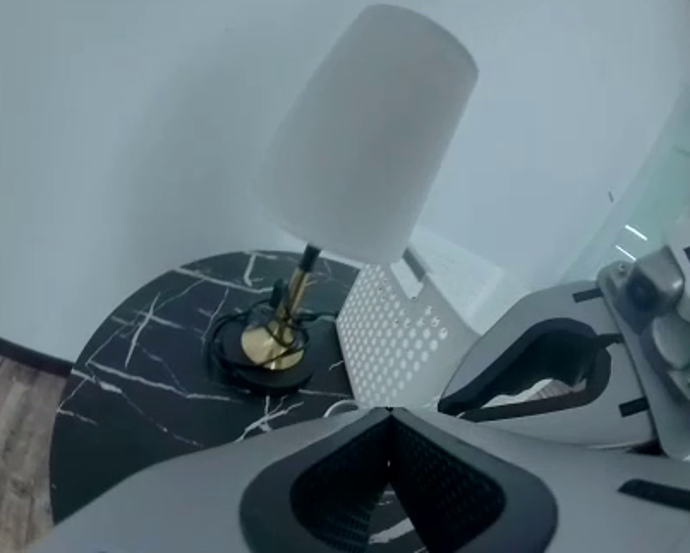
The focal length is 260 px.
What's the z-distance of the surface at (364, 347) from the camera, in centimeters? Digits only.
33.7
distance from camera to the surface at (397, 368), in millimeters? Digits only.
265
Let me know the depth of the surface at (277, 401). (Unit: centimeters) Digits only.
29.7
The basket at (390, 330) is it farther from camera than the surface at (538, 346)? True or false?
True
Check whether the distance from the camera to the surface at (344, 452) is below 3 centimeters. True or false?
False
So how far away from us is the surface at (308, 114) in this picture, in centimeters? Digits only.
16.3
